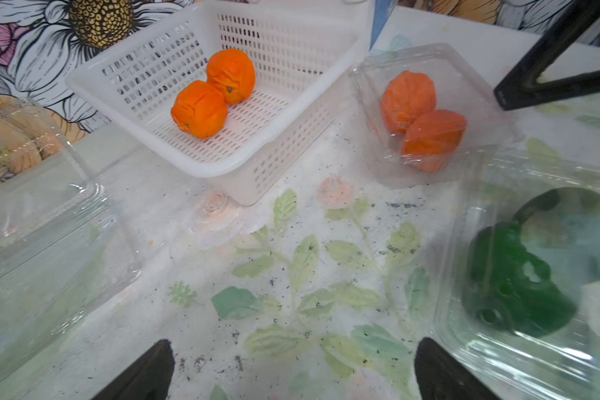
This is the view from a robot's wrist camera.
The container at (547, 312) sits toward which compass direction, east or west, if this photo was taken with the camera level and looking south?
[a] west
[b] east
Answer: a
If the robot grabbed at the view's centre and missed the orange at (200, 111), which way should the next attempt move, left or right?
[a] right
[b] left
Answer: b
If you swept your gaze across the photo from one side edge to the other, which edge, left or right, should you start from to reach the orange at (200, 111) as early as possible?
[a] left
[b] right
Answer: a
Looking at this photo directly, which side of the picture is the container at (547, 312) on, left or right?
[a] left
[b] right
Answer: b
